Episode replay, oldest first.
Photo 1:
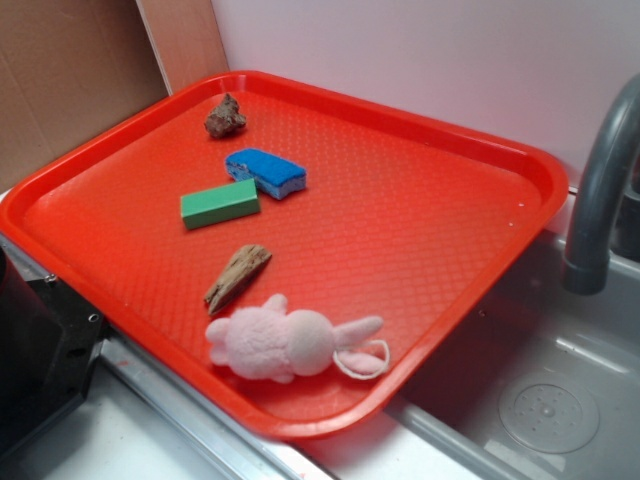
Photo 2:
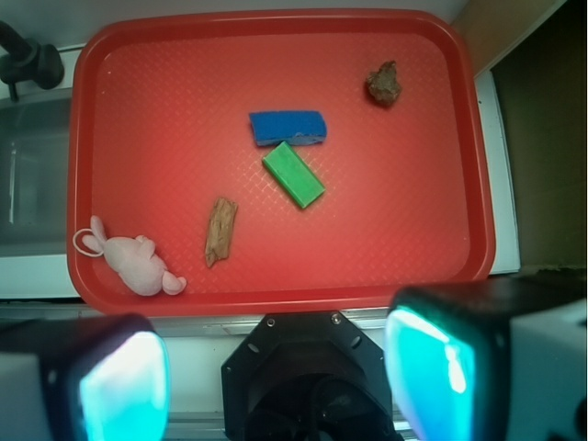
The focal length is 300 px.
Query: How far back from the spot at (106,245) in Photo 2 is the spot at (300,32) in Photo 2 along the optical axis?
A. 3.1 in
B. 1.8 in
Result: B. 1.8 in
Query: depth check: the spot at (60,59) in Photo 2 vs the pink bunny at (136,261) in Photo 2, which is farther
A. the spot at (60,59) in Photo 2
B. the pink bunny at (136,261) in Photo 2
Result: A. the spot at (60,59) in Photo 2
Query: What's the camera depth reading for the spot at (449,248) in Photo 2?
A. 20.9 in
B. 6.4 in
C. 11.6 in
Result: C. 11.6 in
